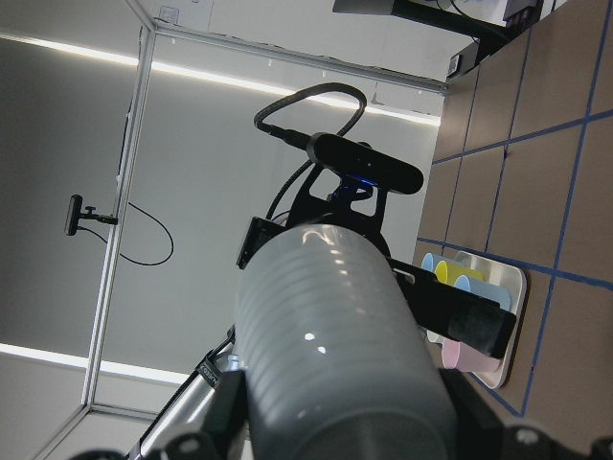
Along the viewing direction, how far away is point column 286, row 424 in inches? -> approx. 4.2 in
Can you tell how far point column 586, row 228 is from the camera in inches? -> approx. 25.0 in
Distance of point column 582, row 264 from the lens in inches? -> approx. 24.8 in
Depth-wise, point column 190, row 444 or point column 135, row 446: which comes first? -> point column 190, row 444
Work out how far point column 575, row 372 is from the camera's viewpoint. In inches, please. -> approx. 23.7 in
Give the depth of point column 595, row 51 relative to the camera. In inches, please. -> approx. 27.1 in
